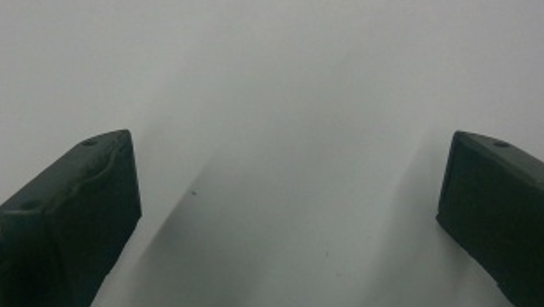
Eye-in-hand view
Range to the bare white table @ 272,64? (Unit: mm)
126
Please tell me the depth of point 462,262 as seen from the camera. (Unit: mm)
96
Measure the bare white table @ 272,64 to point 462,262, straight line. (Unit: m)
0.081
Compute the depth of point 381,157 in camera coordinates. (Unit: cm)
11.0
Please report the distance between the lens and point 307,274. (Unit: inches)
3.9
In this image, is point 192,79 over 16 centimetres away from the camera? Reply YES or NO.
NO
